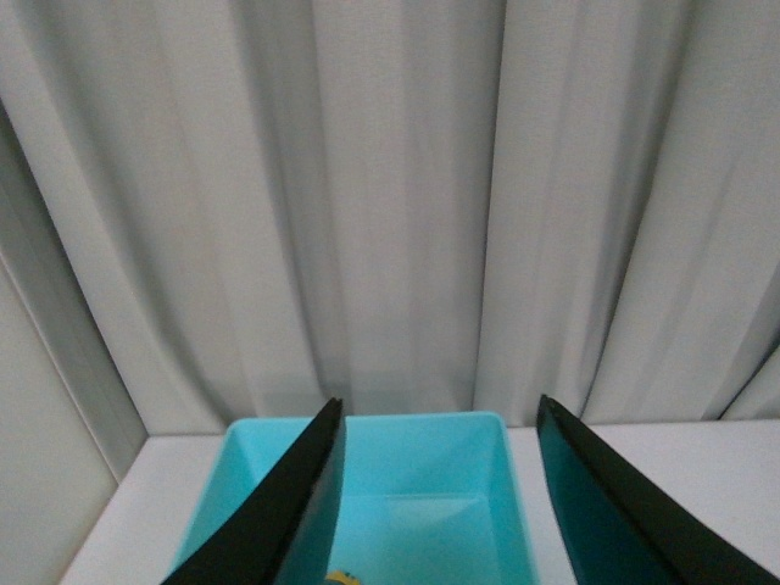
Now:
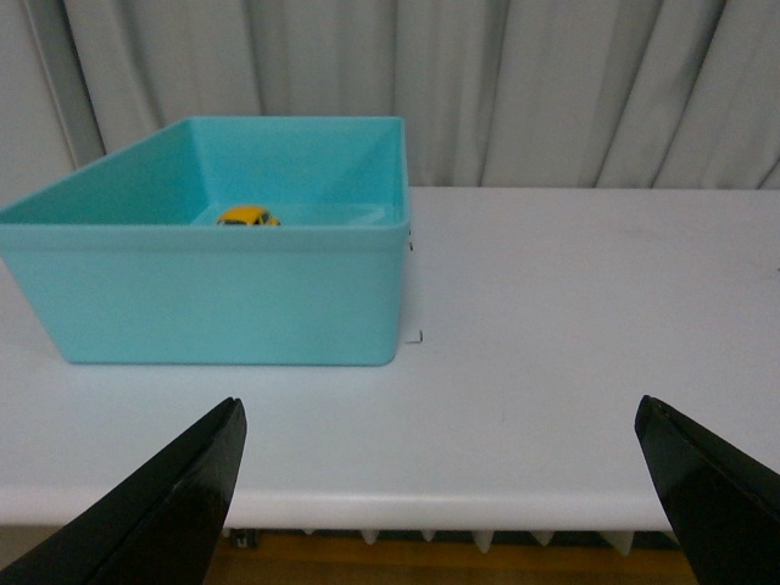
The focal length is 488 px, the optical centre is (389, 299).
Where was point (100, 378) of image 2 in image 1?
out of view
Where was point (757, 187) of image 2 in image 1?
out of view
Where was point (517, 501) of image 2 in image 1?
out of view
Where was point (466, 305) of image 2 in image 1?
hidden
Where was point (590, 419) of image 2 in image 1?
out of view
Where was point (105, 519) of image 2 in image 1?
on the gripper
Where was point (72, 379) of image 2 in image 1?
out of view
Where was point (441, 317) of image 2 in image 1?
hidden
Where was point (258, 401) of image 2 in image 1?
out of view
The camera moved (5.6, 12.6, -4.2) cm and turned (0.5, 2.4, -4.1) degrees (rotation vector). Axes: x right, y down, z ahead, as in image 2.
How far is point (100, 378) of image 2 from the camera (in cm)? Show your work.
Match in image 1: out of view, so can't triangulate
Depth by eye ~ 34.3 cm
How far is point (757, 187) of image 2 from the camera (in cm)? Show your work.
Match in image 1: out of view, so can't triangulate
Depth by eye ~ 65.5 cm
